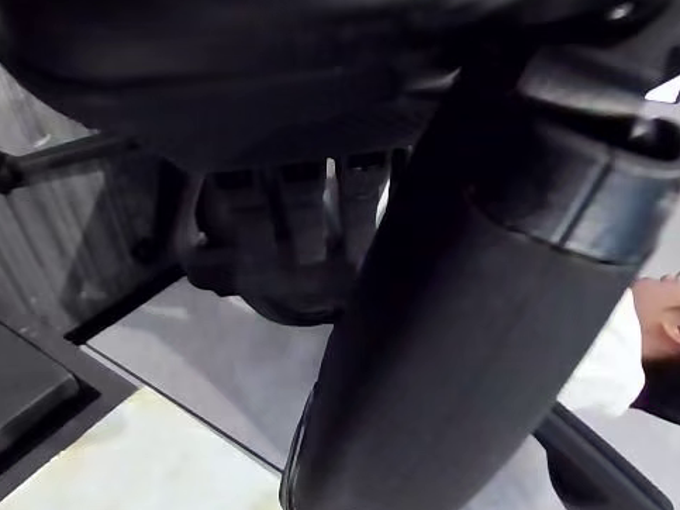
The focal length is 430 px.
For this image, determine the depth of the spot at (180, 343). The spot at (180, 343) sits about 33.5 inches away.
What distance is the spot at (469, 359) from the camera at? Close to 2.0 inches.
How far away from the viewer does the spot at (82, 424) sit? It's about 8.8 inches away.
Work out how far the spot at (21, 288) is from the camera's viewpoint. Approximately 28.6 inches.
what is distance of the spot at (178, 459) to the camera It's 8.4 inches away.
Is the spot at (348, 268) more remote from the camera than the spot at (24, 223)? Nope
